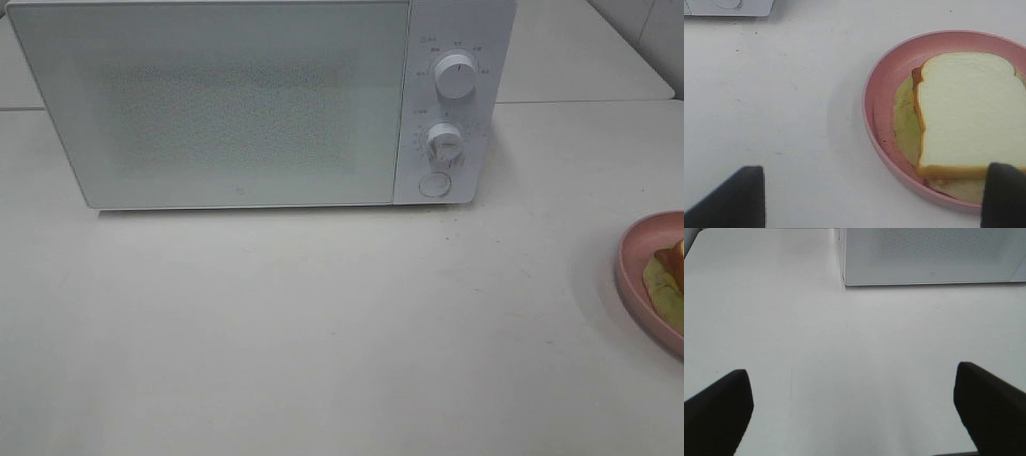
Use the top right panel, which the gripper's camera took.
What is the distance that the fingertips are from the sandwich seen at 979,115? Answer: Roughly 277 mm.
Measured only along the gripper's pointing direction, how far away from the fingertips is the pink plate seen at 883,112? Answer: Roughly 296 mm.
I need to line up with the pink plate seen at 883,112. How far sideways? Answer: My estimate is 16 mm right.
